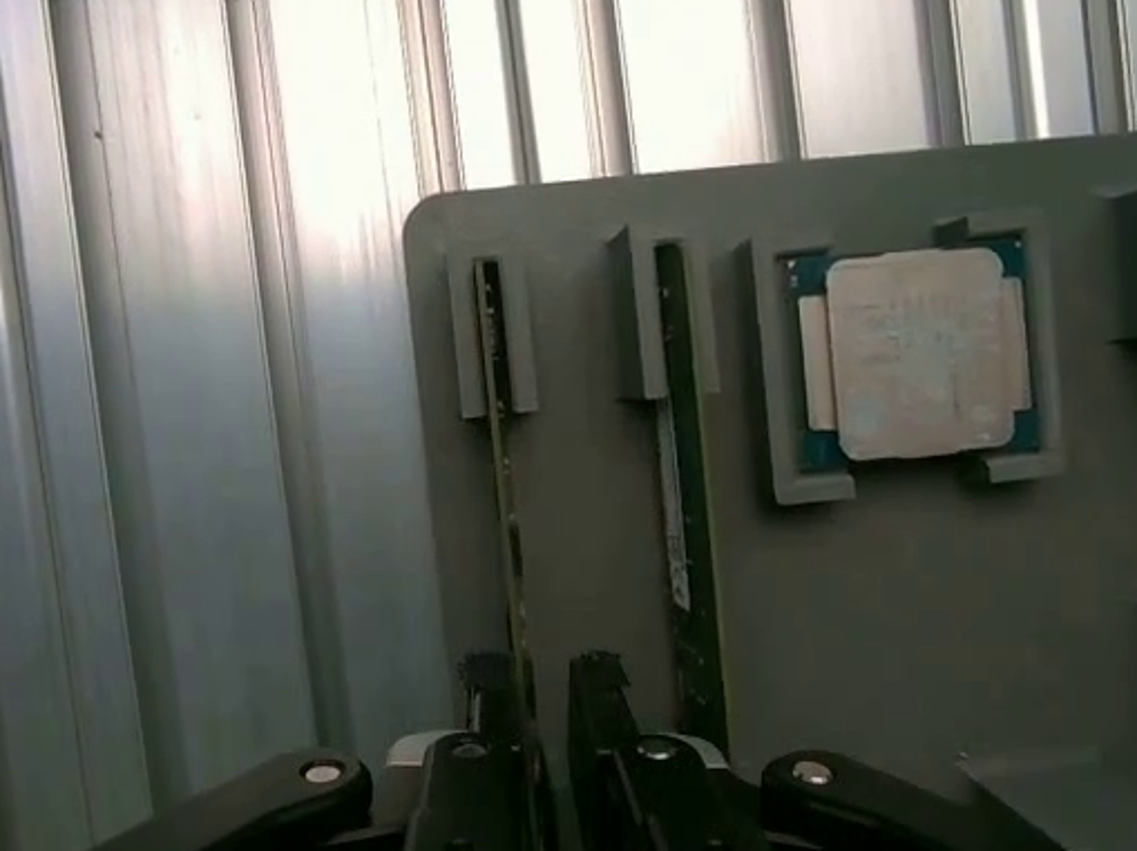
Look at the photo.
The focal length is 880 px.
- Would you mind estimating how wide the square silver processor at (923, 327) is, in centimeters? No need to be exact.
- about 4 centimeters
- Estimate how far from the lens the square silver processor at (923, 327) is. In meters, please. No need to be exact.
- about 0.18 meters
